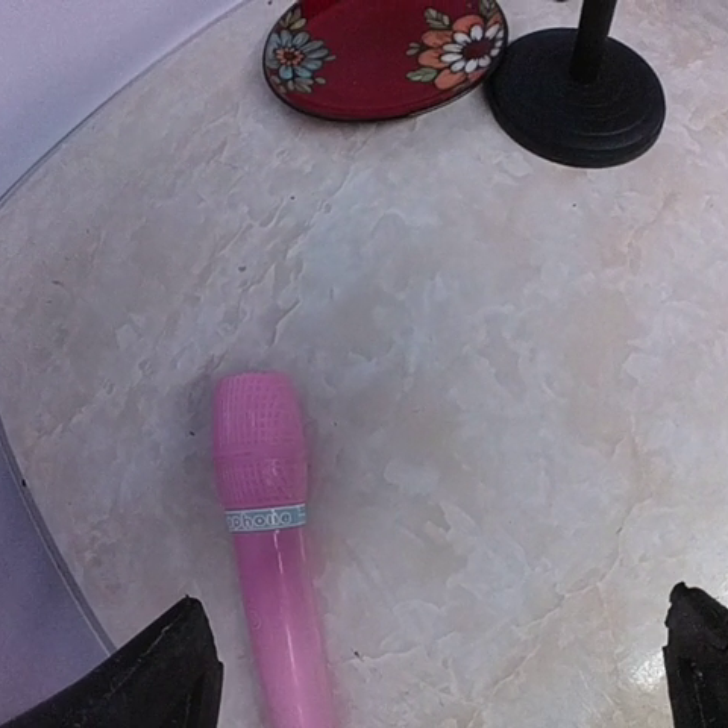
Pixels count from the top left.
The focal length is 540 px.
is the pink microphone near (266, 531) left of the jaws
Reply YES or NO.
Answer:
YES
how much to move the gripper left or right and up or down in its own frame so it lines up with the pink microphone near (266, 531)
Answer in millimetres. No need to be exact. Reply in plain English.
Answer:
Move the gripper 73mm to the left and 74mm down.
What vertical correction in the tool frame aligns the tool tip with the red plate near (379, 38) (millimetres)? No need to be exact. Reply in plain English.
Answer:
Moving 146mm up aligns it.
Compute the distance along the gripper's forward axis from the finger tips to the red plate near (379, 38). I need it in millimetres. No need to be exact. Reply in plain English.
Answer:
About 313mm, forward only.
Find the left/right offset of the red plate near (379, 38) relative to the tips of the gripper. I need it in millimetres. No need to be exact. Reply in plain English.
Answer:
Looks like 36mm to the left.
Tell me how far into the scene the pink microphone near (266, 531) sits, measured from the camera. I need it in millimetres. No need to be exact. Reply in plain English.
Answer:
About 218mm from the camera.
